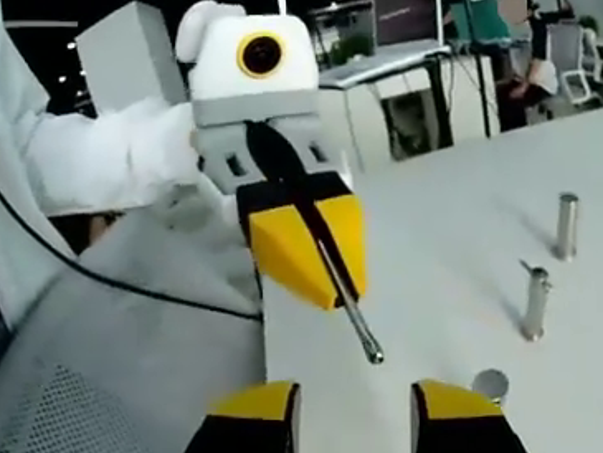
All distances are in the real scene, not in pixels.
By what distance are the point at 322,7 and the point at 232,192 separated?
196.18 inches

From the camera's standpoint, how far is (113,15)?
345.3 cm

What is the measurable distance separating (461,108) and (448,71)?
240 mm

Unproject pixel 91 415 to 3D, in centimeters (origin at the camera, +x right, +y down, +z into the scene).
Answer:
(-14.3, 12.3, 17.8)

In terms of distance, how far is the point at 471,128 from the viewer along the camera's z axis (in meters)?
1.93

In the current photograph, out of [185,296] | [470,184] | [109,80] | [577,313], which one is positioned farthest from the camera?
[109,80]

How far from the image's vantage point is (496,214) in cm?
37.6

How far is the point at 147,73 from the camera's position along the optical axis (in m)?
3.88

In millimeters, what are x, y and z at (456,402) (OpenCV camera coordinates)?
(46, 54, 90)

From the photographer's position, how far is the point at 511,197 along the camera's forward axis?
15.65 inches

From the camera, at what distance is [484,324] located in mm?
250

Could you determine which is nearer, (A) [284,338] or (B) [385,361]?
(B) [385,361]

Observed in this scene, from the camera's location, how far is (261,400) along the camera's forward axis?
0.324ft

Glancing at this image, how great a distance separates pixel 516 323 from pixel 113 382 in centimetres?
31.2

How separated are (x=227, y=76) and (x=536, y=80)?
2.34 meters

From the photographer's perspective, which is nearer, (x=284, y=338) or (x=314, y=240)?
(x=314, y=240)

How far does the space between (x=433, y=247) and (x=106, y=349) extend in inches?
13.04

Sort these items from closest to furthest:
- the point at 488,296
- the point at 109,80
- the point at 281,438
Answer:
the point at 281,438 < the point at 488,296 < the point at 109,80

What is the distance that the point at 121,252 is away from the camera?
27.6cm

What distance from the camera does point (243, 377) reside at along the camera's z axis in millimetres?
295

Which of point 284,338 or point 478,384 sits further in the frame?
point 284,338

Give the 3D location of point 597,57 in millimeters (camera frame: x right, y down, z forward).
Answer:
(2680, -1612, 2101)

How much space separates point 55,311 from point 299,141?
21.2cm
